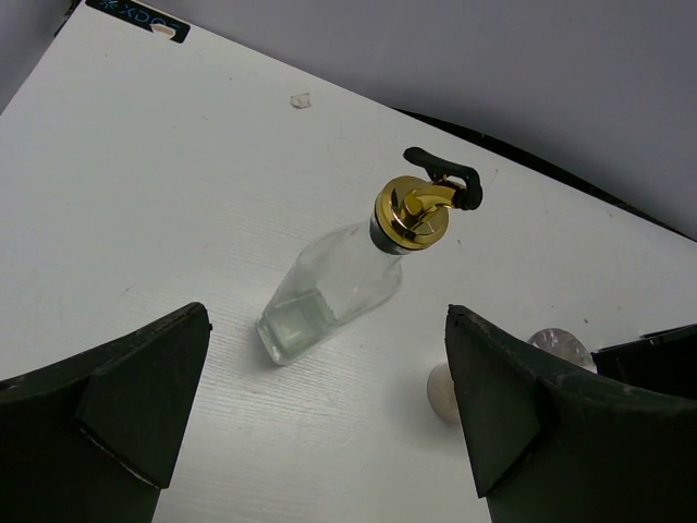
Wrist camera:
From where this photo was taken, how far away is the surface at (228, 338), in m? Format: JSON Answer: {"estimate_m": 0.401}
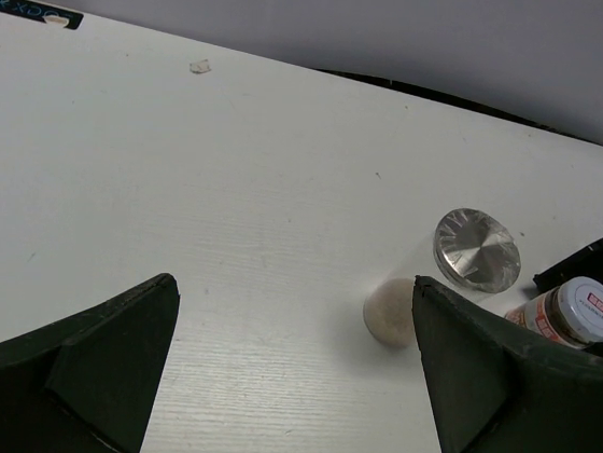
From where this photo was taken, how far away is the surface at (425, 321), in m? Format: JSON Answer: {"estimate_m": 0.130}
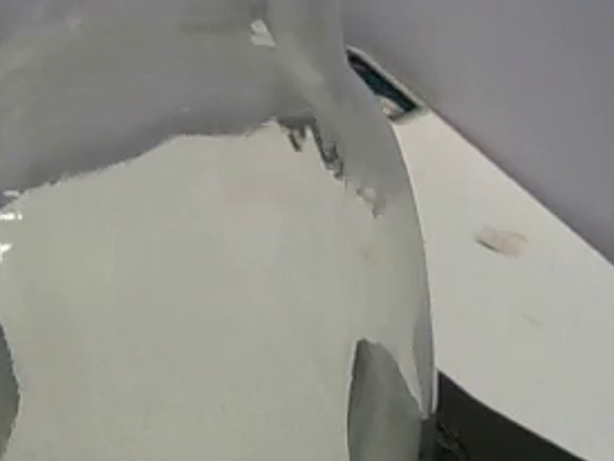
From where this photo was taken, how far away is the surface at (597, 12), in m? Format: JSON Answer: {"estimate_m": 0.589}
